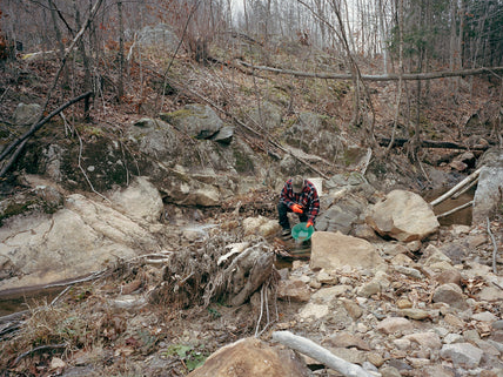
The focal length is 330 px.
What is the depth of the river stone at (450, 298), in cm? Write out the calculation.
Opposite edges: (432, 296), (468, 305)
Physical size ≈ 36.7 cm
Size in pixels = √((468 - 432)² + (305 - 296)²) = 37 px
Depth = focal length × physical size / size in pixels = 330 × 36.7 / 37 = 327.3 cm
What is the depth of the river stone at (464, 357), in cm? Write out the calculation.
Opposite edges: (441, 347), (481, 361)
Physical size ≈ 31.5 cm
Size in pixels = √((481 - 441)² + (361 - 347)²) = 42 px
Depth = focal length × physical size / size in pixels = 330 × 31.5 / 42 = 247.5 cm
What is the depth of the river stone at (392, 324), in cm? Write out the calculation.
Opposite edges: (376, 326), (413, 326)
Physical size ≈ 33.0 cm
Size in pixels = 413 - 376 = 37 px
Depth = focal length × physical size / size in pixels = 330 × 33.0 / 37 = 294.3 cm
